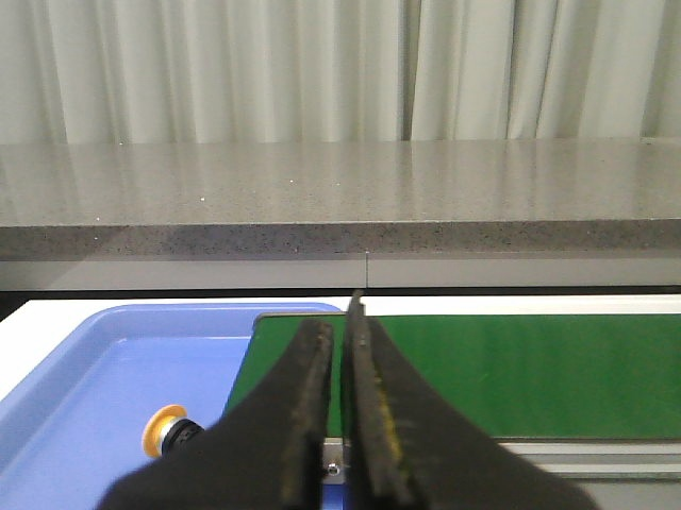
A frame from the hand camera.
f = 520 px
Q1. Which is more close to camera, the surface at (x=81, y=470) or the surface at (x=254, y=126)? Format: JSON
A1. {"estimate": "surface at (x=81, y=470)"}

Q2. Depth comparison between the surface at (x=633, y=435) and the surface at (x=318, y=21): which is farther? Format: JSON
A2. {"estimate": "surface at (x=318, y=21)"}

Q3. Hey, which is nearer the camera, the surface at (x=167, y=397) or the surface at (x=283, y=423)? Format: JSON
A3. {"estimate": "surface at (x=283, y=423)"}

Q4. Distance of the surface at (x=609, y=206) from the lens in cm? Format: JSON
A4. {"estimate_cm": 64.0}

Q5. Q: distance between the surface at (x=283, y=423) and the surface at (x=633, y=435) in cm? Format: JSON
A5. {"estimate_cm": 29.8}

